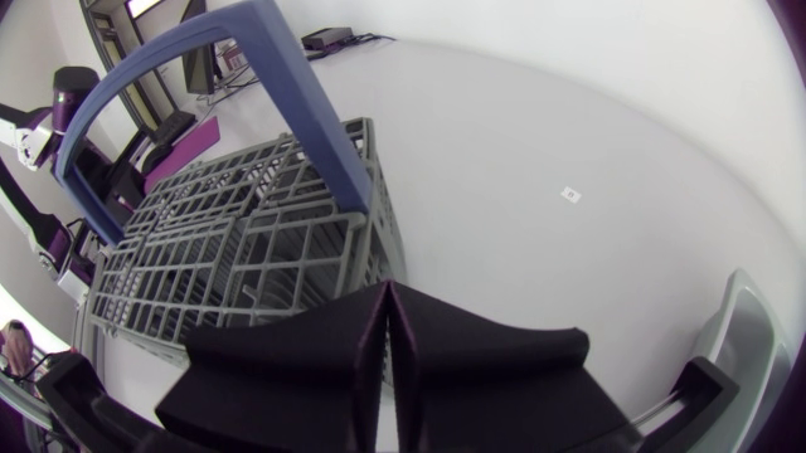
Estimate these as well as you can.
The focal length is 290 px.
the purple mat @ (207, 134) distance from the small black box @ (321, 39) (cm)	49
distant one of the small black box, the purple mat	small black box
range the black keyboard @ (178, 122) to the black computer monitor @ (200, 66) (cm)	21
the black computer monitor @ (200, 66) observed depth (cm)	68
